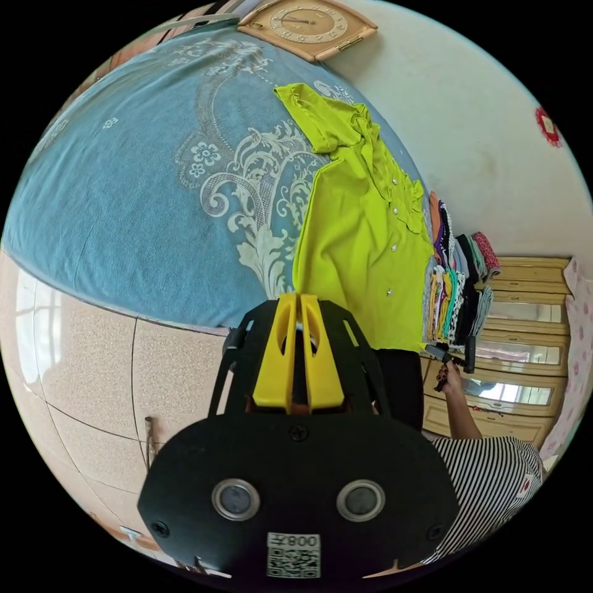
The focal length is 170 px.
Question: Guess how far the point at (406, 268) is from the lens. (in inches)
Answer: ~22.7in

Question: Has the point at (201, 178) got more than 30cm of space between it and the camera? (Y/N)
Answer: N

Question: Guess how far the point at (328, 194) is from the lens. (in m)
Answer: ~0.313m

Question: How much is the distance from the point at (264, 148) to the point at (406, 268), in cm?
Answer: ~59.9cm

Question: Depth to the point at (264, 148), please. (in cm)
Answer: ~23.2cm

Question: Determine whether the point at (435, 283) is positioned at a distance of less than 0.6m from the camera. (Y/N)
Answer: N

